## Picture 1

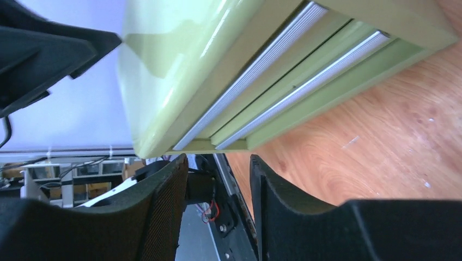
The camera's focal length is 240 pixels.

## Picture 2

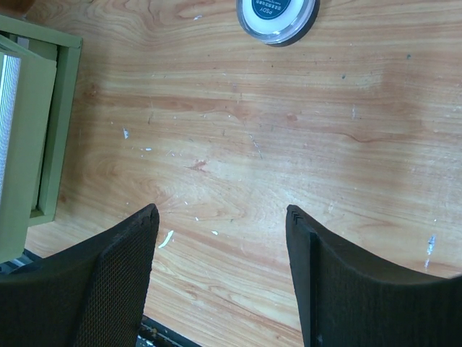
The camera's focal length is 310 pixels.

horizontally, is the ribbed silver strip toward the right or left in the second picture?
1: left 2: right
1

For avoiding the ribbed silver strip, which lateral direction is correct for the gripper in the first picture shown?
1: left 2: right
1

